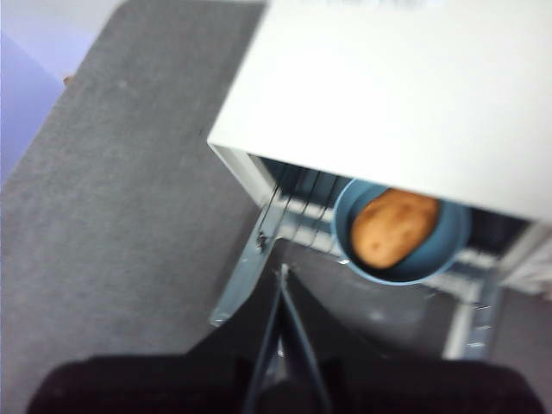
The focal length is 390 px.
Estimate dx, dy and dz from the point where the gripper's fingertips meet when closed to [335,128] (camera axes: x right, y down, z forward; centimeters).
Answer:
(4.4, -8.9, 18.6)

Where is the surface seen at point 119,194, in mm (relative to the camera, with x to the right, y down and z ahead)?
(-261, -18, 624)

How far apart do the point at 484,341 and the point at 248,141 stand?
32.5 cm

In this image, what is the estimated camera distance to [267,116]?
1.119 ft

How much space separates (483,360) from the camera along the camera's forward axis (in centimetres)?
40.8

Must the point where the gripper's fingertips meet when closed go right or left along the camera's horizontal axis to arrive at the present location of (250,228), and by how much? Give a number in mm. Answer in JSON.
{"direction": "left", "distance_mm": 45}

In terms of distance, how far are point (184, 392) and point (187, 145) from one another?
1.972ft

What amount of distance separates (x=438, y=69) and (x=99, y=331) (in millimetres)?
525

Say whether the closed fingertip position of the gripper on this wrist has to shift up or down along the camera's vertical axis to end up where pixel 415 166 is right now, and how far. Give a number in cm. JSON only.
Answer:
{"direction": "up", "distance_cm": 5.6}

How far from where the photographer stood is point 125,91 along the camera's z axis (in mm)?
707

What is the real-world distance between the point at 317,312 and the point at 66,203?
0.659 meters

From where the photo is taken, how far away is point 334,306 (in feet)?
1.547

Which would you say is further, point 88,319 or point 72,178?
point 72,178

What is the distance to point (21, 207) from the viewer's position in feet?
2.197

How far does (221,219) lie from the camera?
1.829ft

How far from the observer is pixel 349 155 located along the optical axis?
0.307m

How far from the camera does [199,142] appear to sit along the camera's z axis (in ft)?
2.032

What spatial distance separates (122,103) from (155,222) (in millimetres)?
256

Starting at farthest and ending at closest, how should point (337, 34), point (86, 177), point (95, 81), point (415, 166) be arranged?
point (95, 81) → point (86, 177) → point (337, 34) → point (415, 166)

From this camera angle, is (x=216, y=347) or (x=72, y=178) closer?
(x=216, y=347)

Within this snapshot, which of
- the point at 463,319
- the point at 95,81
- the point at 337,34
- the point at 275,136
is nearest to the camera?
the point at 275,136

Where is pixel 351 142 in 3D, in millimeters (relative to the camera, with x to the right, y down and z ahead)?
(55, -51, 311)

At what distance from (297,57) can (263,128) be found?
80mm

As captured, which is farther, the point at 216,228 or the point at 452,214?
the point at 216,228

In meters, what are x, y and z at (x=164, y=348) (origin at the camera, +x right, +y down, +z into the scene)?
(-0.154, 0.185, 0.508)

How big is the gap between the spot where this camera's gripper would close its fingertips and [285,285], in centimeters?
1.8

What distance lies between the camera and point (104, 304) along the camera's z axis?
1.823ft
